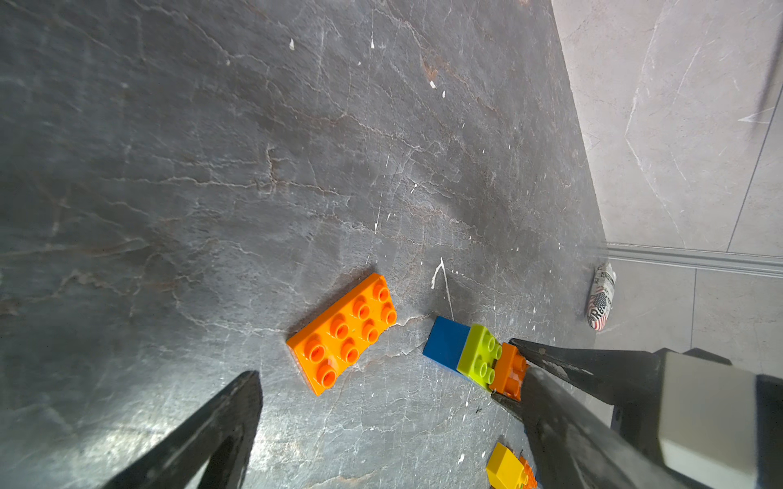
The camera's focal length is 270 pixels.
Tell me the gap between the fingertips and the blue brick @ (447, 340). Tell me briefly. Estimated at 0.126 meters.
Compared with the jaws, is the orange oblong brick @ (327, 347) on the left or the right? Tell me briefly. Should be left.
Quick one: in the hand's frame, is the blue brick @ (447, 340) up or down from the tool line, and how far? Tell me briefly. Move the gripper 0.076 meters down.
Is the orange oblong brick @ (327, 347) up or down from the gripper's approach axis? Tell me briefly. You'd move down.
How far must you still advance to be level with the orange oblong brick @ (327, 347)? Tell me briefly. Roughly 0.042 meters.
